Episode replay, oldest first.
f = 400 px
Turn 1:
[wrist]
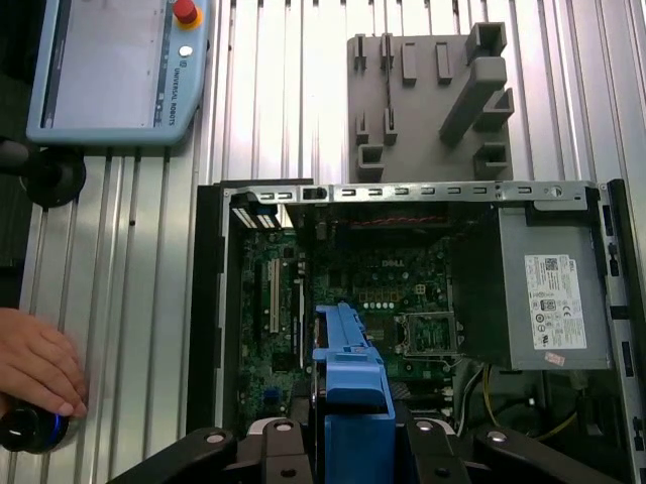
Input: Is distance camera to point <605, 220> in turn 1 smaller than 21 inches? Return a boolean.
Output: true
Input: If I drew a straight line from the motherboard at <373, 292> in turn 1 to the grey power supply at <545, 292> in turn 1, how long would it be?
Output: 7.5 inches
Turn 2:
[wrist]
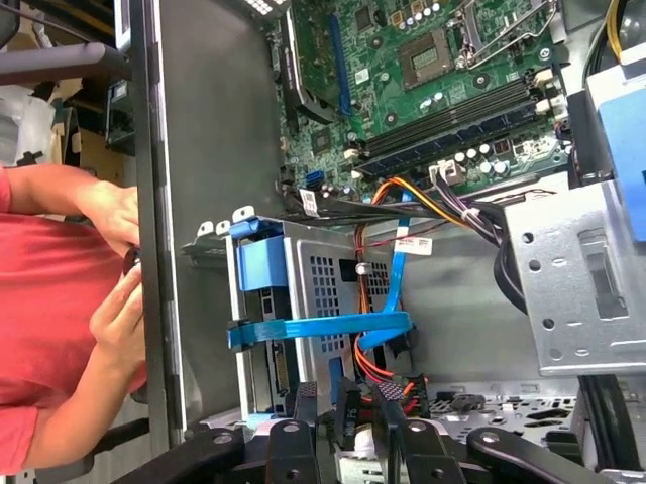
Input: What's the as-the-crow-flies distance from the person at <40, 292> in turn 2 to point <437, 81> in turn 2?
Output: 27.0 inches
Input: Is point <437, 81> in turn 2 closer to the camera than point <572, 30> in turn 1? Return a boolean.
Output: true
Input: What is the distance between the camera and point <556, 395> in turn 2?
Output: 10.5 inches
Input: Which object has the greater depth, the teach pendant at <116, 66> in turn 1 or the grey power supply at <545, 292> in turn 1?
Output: the teach pendant
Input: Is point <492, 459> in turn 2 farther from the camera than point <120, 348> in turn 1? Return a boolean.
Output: false
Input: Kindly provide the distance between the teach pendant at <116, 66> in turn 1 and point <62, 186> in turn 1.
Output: 6.9 inches
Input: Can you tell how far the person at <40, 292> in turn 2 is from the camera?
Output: 25.9 inches
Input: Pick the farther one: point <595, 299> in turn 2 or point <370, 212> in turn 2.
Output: point <370, 212> in turn 2
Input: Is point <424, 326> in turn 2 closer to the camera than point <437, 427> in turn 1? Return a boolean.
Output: false
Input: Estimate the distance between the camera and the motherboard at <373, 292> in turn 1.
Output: 18.7 inches
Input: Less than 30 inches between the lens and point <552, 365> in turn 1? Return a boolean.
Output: true
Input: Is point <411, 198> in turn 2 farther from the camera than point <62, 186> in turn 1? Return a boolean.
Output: false
